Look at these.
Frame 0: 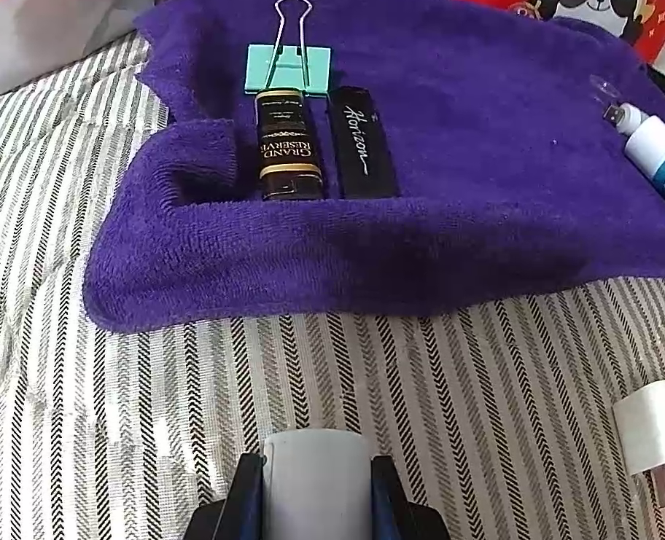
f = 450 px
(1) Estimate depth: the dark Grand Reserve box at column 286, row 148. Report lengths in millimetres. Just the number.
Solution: 176
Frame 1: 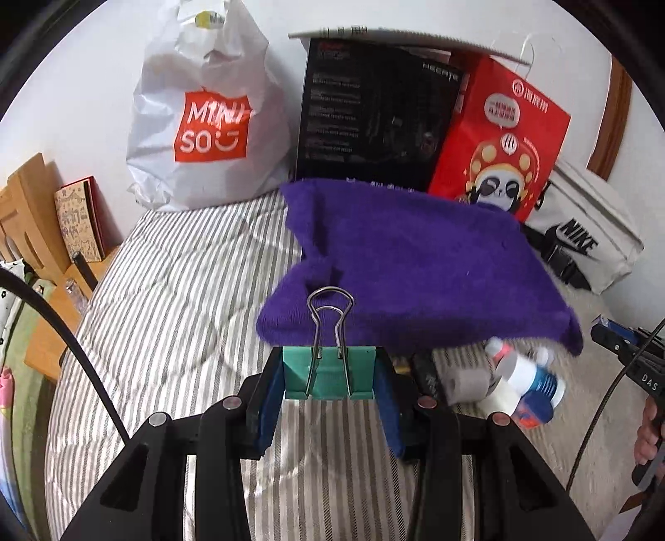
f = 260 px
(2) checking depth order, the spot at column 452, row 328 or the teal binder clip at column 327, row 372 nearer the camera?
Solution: teal binder clip at column 327, row 372
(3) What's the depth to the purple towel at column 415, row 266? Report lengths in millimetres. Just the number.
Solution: 271
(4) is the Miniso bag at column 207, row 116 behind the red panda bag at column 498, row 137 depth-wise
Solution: No.
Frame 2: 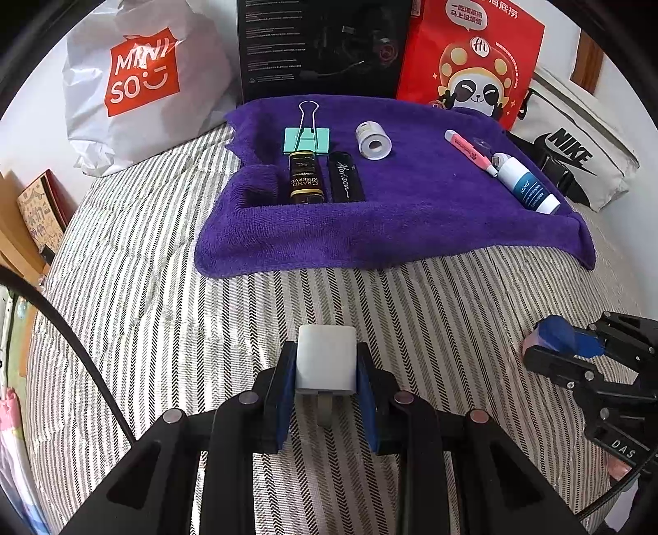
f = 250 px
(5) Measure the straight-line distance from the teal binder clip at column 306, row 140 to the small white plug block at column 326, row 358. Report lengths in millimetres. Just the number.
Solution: 194
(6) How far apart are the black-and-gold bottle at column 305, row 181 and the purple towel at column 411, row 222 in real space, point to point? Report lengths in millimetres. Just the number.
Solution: 85
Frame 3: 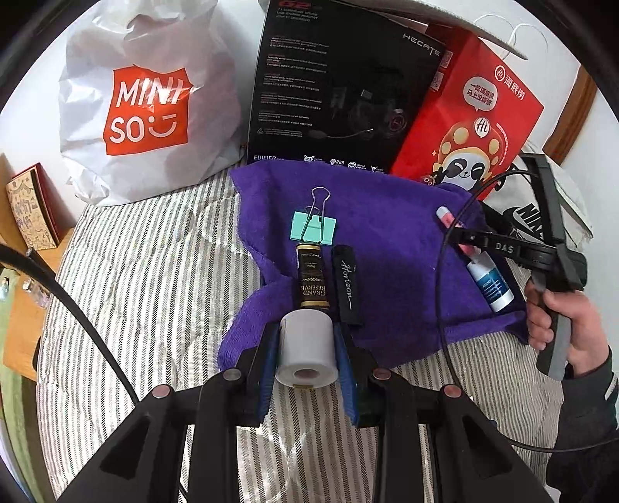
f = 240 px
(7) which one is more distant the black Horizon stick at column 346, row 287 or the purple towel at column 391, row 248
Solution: purple towel
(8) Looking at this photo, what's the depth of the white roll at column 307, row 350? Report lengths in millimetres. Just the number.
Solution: 100
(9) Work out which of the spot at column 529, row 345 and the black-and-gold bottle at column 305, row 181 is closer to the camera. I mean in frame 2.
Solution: spot at column 529, row 345
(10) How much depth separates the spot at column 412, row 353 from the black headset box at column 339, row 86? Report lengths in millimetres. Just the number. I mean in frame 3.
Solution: 37
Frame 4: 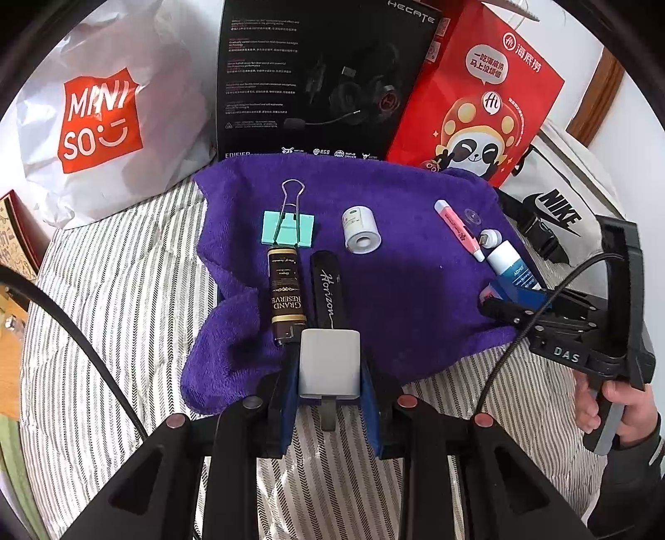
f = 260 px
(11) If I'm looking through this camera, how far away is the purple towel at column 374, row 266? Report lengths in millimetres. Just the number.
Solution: 217
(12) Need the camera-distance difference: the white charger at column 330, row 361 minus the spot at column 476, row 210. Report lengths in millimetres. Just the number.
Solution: -191
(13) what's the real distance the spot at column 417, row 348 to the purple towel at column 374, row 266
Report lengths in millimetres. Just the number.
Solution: 78
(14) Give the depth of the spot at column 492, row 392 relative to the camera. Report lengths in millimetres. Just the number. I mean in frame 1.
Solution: 158
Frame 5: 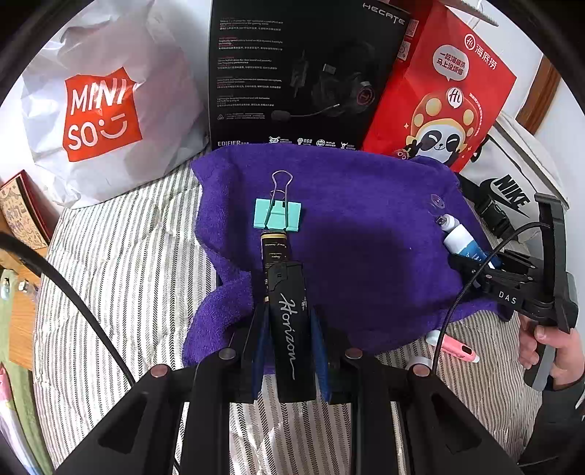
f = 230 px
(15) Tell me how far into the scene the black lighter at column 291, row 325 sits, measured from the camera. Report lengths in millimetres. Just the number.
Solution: 113
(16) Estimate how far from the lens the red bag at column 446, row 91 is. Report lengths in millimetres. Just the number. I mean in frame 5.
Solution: 184
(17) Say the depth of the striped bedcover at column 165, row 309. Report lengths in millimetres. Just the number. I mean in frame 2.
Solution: 135
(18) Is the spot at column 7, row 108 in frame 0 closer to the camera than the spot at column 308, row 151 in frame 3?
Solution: Yes.
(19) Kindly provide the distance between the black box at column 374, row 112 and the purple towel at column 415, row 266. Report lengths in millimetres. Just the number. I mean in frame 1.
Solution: 212
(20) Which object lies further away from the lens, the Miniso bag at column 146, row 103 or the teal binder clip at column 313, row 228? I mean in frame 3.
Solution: teal binder clip
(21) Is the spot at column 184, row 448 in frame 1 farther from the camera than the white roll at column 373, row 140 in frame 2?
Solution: No.
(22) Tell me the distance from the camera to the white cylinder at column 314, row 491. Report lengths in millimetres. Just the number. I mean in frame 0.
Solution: 95
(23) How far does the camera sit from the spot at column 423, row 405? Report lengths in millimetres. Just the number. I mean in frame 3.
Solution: 65
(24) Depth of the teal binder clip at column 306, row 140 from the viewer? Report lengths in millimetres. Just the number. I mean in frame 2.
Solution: 205
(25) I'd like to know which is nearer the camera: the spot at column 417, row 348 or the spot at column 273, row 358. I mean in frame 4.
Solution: spot at column 273, row 358
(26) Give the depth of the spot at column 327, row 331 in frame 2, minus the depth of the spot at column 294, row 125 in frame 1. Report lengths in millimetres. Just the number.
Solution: -190
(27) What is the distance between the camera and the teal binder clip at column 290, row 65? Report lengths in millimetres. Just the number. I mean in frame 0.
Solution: 212
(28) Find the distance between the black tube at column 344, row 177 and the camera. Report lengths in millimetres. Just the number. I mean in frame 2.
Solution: 177
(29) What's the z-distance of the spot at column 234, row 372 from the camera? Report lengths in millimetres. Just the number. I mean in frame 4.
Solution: 120
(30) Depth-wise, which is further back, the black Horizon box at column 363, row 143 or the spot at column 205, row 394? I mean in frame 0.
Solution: black Horizon box at column 363, row 143
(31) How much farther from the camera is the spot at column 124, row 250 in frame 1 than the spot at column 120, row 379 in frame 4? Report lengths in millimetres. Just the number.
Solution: 113
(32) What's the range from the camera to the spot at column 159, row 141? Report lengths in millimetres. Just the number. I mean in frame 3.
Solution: 161
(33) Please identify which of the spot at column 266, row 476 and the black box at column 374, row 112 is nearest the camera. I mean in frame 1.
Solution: spot at column 266, row 476
